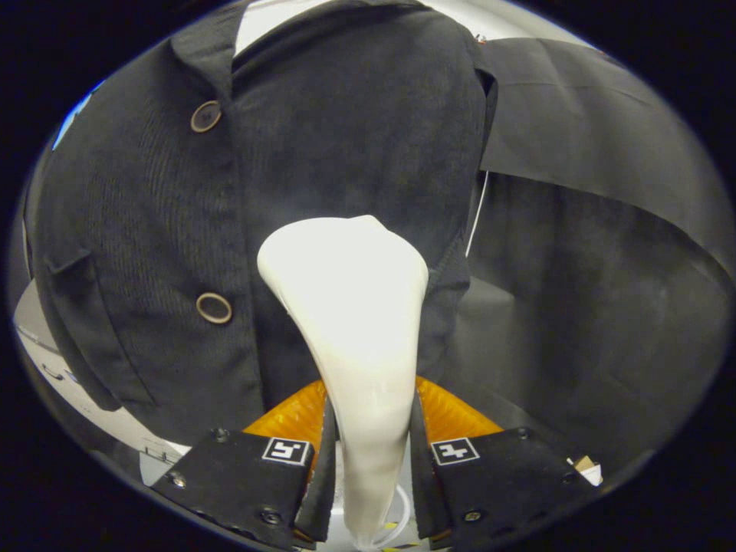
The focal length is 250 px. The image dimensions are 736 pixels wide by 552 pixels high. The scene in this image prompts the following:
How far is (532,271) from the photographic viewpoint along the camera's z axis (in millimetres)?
558

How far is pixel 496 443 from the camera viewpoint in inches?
2.26

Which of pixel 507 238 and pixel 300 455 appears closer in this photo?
pixel 300 455

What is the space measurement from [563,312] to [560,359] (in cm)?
14.8

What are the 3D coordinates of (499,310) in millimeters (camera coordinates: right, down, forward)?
(385, 114, 647)

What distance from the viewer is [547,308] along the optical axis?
1.705 feet

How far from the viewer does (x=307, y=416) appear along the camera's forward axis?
0.093 meters

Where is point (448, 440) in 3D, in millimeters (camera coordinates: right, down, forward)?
(31, 74, 72)

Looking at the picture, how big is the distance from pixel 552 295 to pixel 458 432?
61.9 centimetres

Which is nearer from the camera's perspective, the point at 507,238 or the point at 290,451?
the point at 290,451

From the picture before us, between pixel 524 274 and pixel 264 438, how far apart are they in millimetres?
697

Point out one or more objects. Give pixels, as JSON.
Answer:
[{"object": "white garment steamer", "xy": [355, 322]}, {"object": "thin white cord", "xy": [476, 218]}, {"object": "dark corduroy jacket", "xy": [202, 230]}]

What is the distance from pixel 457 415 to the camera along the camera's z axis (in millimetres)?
89

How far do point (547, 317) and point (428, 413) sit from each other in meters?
0.615

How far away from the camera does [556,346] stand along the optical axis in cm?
48.2

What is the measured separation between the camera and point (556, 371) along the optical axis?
0.465m

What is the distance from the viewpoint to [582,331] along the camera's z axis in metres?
0.420

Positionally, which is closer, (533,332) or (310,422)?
(310,422)
